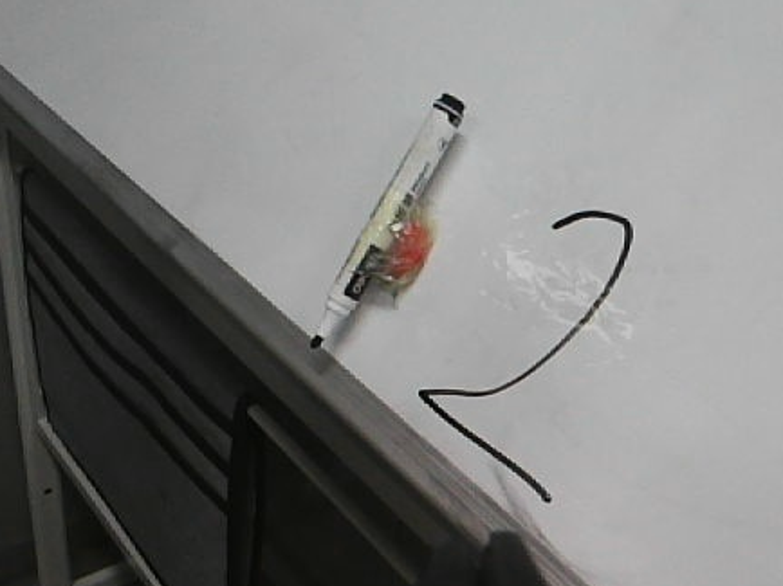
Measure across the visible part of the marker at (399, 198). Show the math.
Actual size ≈ 13.7 cm
Edges: (315, 347), (456, 99)
Size in the image = √((456 − 315)² + (347 − 99)²) = 285 px
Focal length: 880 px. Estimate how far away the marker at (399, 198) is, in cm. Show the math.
Depth = focal length × actual size / size in the image = 880 × 13.7 / 285 = 42.3 cm
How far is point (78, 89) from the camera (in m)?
0.641
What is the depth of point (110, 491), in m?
0.880
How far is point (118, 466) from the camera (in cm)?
83.9
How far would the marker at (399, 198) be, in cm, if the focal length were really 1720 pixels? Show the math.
Depth = focal length × actual size / size in the image = 1720 × 13.7 / 285 = 82.7 cm
